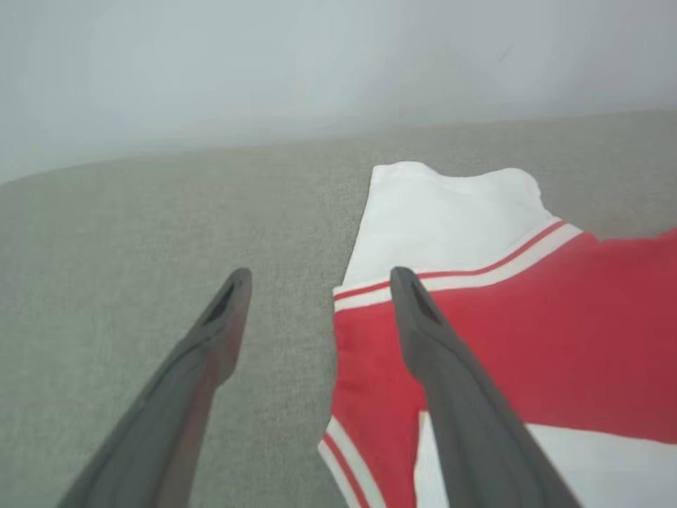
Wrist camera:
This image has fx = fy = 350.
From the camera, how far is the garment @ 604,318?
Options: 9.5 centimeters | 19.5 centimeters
19.5 centimeters
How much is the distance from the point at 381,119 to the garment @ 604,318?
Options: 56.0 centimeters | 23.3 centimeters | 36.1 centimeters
36.1 centimeters
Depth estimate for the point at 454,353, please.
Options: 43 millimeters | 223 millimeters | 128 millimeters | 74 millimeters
74 millimeters
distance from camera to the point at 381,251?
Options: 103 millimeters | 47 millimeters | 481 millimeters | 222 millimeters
222 millimeters
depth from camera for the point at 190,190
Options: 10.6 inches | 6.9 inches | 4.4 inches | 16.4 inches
10.6 inches
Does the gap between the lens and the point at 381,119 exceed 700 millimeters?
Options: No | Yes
No
